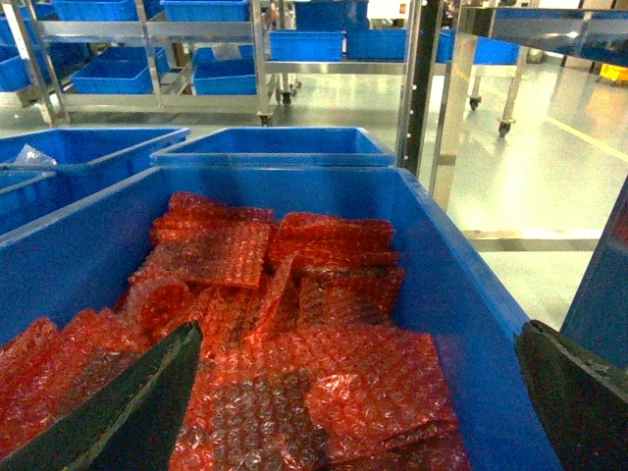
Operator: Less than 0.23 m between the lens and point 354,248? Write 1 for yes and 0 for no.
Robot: 0
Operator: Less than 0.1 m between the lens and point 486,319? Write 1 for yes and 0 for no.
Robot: 0
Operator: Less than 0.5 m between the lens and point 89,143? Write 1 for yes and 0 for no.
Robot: 0
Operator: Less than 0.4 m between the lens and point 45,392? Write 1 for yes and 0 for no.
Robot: 1
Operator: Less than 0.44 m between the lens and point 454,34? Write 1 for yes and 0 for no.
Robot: 0
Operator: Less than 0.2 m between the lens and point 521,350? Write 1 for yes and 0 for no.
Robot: 1
